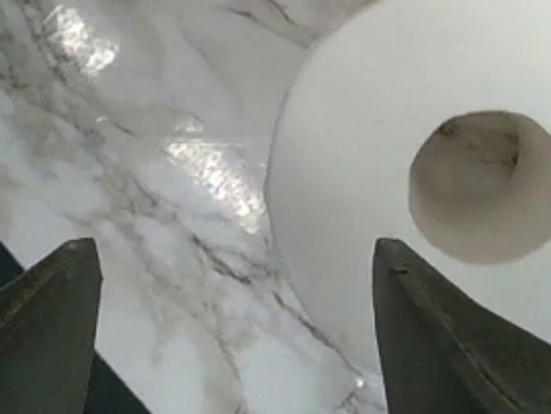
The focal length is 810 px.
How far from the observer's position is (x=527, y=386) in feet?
0.27

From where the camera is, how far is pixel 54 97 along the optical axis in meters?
0.33

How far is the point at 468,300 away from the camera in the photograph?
11.3 centimetres

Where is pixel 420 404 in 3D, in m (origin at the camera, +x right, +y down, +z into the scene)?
(0.019, 0.026, 0.108)

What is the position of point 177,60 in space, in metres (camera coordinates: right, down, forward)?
(-0.040, -0.059, 0.322)

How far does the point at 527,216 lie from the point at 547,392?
132mm

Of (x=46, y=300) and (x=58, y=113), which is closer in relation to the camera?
(x=46, y=300)

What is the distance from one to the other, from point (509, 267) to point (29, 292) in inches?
4.80

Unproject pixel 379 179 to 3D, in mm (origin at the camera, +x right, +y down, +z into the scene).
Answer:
(26, -7, 199)

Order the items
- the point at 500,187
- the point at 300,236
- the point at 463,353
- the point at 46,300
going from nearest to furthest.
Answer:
the point at 463,353, the point at 46,300, the point at 300,236, the point at 500,187

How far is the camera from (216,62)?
12.54 inches

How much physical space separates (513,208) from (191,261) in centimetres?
15.5

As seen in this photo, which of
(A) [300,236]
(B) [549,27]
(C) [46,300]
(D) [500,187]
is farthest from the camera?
(D) [500,187]

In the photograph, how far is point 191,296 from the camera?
1.100ft

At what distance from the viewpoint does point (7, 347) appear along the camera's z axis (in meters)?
0.10

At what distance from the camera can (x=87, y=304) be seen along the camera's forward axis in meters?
0.14

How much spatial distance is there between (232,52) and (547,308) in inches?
6.67

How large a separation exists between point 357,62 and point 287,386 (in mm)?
176

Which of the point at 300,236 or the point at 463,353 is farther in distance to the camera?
the point at 300,236

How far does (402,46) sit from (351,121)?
2.2 cm

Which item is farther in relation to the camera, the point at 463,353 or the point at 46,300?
the point at 46,300

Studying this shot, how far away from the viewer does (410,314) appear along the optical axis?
4.51 inches

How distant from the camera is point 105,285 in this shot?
34.2cm
